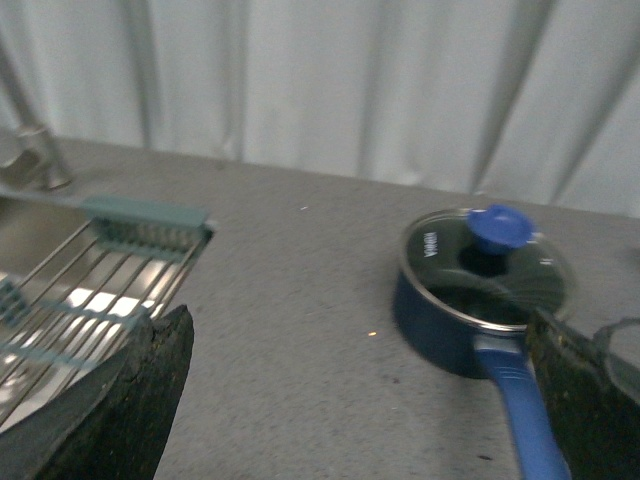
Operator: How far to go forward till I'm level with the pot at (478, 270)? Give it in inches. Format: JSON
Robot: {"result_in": 9.8}
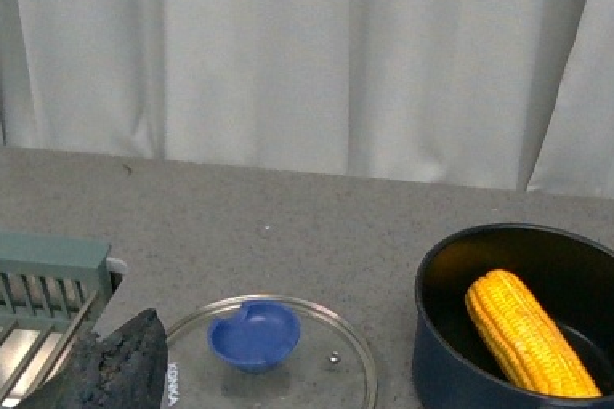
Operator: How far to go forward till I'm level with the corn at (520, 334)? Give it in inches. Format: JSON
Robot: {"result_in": 9.9}
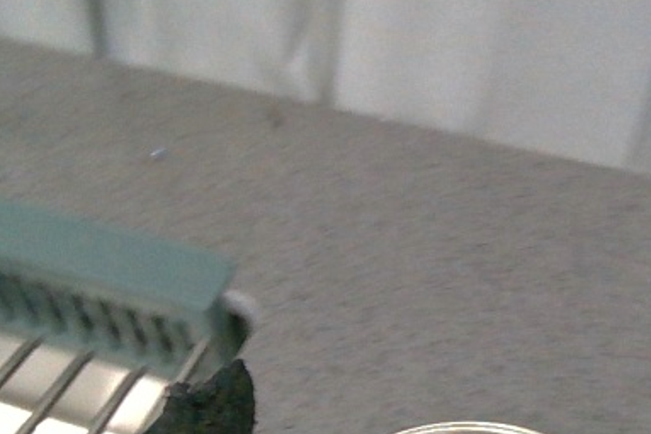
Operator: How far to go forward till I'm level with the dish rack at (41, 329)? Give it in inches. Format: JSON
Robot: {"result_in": 9.4}
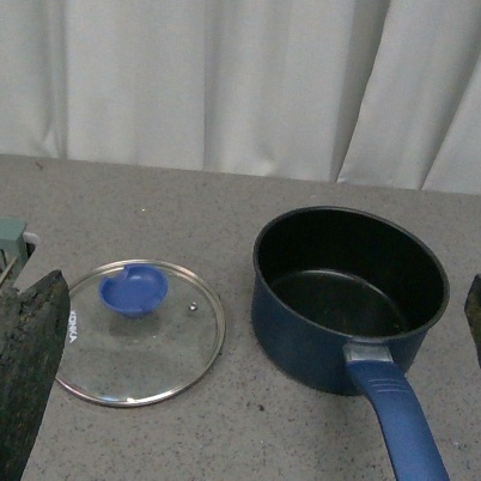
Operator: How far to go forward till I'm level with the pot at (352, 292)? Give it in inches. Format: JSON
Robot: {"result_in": 12.1}
